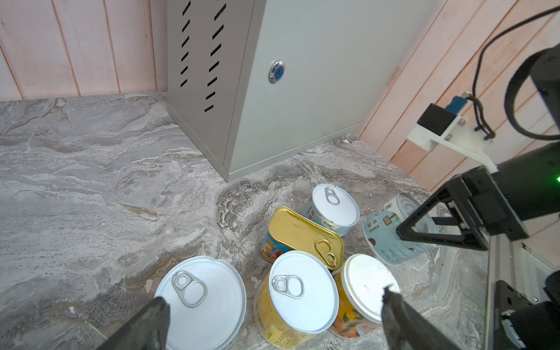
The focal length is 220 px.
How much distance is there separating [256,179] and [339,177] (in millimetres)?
198

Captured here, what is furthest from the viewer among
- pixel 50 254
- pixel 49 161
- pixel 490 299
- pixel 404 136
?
pixel 404 136

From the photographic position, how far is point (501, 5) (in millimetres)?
482

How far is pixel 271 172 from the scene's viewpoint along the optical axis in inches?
16.55

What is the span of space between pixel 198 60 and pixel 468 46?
60.9 cm

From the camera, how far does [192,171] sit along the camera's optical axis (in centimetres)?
35.6

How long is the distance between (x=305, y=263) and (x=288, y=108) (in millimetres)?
229

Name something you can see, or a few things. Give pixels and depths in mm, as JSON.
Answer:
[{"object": "round lock", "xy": [276, 71], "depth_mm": 278}, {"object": "pale blue tin", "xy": [384, 231], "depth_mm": 296}]

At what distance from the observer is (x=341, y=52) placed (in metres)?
0.37

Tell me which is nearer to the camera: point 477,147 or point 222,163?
point 477,147

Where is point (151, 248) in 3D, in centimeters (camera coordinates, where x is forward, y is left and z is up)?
(25.2, 15.4, -8.2)

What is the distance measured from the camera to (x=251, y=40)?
0.24 metres

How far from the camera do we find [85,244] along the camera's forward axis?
0.760ft

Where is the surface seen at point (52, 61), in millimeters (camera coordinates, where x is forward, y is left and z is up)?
(371, 397, 186)

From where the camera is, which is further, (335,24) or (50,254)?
(335,24)

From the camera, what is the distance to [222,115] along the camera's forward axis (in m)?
0.32

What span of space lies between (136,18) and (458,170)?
2.712 ft

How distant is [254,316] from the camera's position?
237 mm
